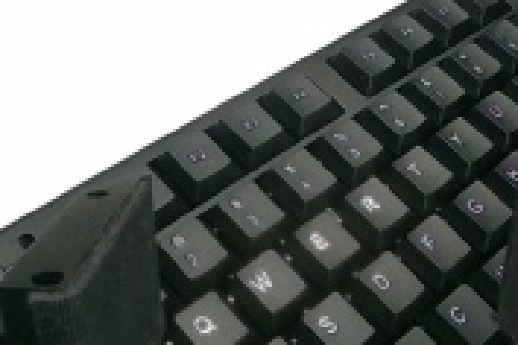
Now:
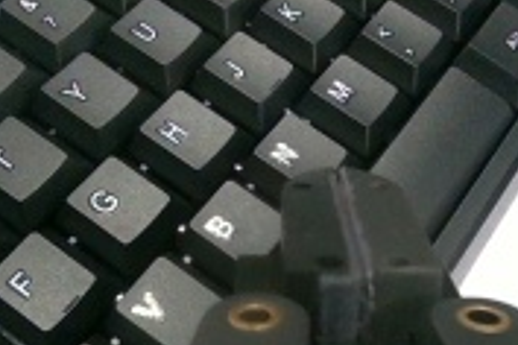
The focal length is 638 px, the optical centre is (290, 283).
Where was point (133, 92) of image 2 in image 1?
[489, 145]
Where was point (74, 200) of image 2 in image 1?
[456, 200]
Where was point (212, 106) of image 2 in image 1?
out of view
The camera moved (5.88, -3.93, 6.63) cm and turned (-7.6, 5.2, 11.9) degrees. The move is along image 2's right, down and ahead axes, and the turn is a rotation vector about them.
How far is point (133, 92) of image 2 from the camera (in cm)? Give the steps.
In image 1: (489, 145)
Lens distortion: small
Corrected for the turn = (489, 145) rotated by (7.6, -5.2, -11.9) degrees = (392, 24)
Parallax in x = 392 − 133 = 259 px
Pixels from centre = 392 − 290 = 102 px
Depth = (focal length × move right − pixels from centre × move ahead) ÷ parallax = (638 × 5.88 − 102 × 6.63) ÷ 259 = (3751.44 − 676.26) ÷ 259 = 3075.18 ÷ 259 = 11.9 cm
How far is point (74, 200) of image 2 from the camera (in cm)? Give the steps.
In image 1: (456, 200)
Lens distortion: small
Corrected for the turn = (456, 200) rotated by (7.6, -5.2, -11.9) degrees = (370, 88)
Parallax in x = 370 − 74 = 296 px
Pixels from centre = 370 − 290 = 80 px
Depth = (focal length × move right − pixels from centre × move ahead) ÷ parallax = (638 × 5.88 − 80 × 6.63) ÷ 296 = (3751.44 − 530.4) ÷ 296 = 3221.04 ÷ 296 = 10.9 cm
